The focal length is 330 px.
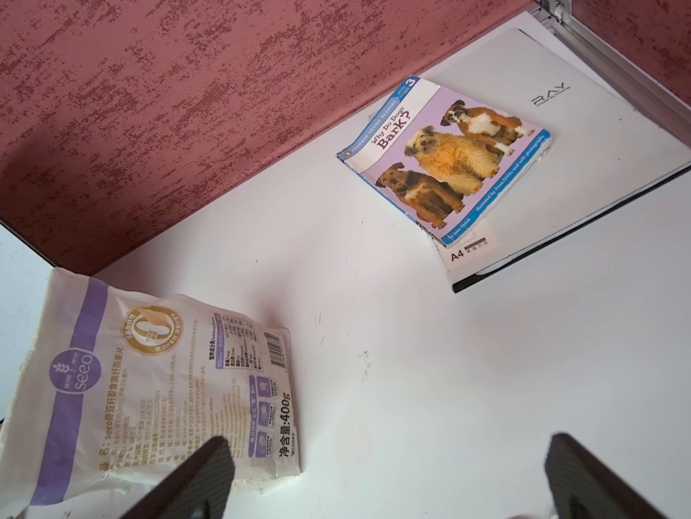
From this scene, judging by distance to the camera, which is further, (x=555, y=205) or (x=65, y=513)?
(x=65, y=513)

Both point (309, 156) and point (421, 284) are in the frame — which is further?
point (309, 156)

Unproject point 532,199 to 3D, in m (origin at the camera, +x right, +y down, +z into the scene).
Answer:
(0.186, -0.056, 0.309)

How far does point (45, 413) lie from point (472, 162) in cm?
39.3

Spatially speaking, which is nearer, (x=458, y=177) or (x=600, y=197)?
(x=600, y=197)

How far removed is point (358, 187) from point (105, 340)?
32.0 centimetres

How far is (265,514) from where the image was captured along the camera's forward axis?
0.32 metres

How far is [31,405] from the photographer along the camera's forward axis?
221mm

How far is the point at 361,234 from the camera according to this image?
427mm

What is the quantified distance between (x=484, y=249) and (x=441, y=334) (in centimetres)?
8.8

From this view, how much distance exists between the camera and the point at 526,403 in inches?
9.81

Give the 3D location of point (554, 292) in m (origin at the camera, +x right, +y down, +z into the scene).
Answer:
(0.187, 0.028, 0.274)

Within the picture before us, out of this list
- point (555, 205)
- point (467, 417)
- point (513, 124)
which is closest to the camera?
point (467, 417)

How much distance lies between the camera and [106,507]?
17.25 inches

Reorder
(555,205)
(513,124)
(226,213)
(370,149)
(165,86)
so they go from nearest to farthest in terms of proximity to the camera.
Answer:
(555,205)
(513,124)
(370,149)
(165,86)
(226,213)

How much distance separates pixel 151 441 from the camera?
24.4cm

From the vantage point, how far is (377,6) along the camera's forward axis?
482 mm

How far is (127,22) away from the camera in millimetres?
473

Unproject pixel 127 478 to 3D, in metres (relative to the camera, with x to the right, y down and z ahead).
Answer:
(-0.137, 0.131, 0.228)

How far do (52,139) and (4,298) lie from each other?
24.5 cm

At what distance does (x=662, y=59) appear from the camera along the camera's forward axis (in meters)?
0.34

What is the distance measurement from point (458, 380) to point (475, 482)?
0.241 feet

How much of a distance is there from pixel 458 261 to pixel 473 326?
2.34 inches
